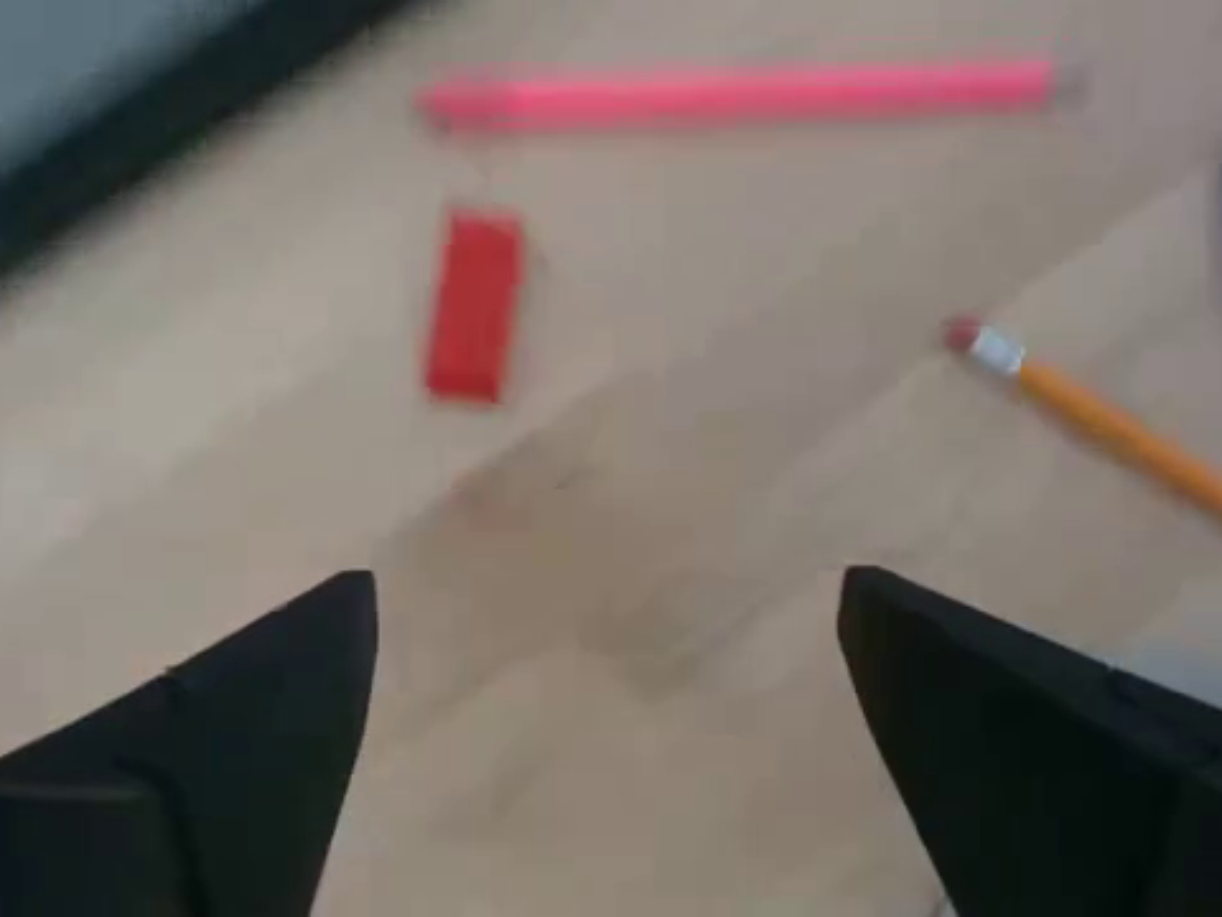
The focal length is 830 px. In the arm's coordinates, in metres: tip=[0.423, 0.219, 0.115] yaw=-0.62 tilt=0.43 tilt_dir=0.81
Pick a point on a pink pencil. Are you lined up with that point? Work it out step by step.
Pink pencil: pixel (737, 95)
Where the gripper would land: (551, 569)
Gap right in the picture ~ 0.050 m
Gap up in the picture ~ 0.128 m
Picture right, in the arm's axes = (cos(yaw), sin(yaw)) = (cos(-0.62), sin(-0.62)) = (0.814, -0.581)
Picture up, in the arm's axes = (-sin(yaw), cos(yaw)) = (0.581, 0.814)
Move = gap right * picture right + gap up * picture up = 0.050 * (0.814, -0.581) + 0.128 * (0.581, 0.814) = (0.115, 0.075) m
Target = tip + move = (0.423, 0.219) + (0.115, 0.075) = (0.538, 0.294) m
Distance to move = sqrt(0.115**2 + 0.075**2) = 0.137 m
Lined up (within 0.02 m)? 0.137 >= 0.02, so no
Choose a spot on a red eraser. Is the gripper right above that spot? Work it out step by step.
Red eraser: pixel (474, 304)
Where the gripper would land: (551, 569)
Gap right in the picture ~ -0.021 m
Gap up in the picture ~ 0.069 m
Picture right, in the arm's axes = (cos(yaw), sin(yaw)) = (cos(-0.62), sin(-0.62)) = (0.814, -0.581)
Picture up, in the arm's axes = (-sin(yaw), cos(yaw)) = (0.581, 0.814)
Move = gap right * picture right + gap up * picture up = -0.021 * (0.814, -0.581) + 0.069 * (0.581, 0.814) = (0.023, 0.068) m
Target = tip + move = (0.423, 0.219) + (0.023, 0.068) = (0.446, 0.287) m
Distance to move = sqrt(0.023**2 + 0.068**2) = 0.072 m
Lined up (within 0.02 m)? 0.072 >= 0.02, so no
